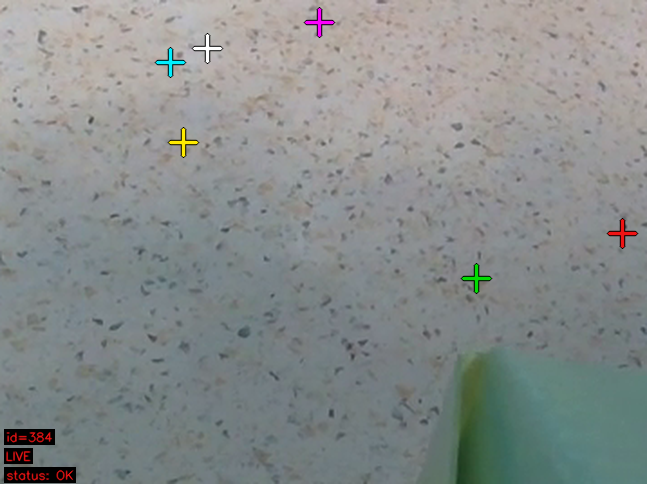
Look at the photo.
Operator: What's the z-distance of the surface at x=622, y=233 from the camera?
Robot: 22.7 cm
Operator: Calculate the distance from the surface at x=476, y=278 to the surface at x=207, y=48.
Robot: 12.3 cm
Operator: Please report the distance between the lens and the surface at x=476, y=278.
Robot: 20.7 cm
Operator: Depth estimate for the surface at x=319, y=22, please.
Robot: 27.0 cm
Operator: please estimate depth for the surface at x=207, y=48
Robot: 25.2 cm
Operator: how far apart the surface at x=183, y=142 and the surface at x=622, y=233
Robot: 14.5 cm
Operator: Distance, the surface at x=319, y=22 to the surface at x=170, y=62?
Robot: 5.9 cm
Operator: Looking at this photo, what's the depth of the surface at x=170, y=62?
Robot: 24.5 cm
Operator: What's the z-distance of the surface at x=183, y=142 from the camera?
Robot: 22.4 cm
